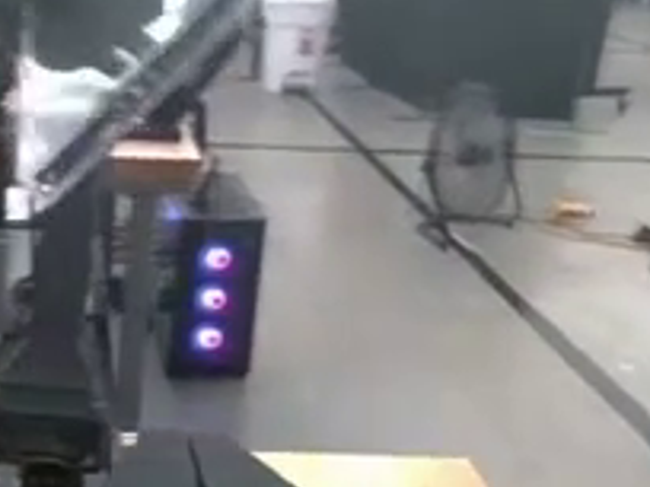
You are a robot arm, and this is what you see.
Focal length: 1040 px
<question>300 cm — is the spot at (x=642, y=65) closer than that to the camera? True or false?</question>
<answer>false</answer>
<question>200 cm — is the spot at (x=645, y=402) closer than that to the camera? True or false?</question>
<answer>false</answer>
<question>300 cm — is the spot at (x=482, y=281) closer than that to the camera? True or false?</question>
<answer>false</answer>
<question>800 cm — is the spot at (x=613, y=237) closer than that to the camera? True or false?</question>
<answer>true</answer>
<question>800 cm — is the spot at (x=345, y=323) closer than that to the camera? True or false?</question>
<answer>true</answer>
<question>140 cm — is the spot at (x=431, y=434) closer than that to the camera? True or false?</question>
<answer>false</answer>
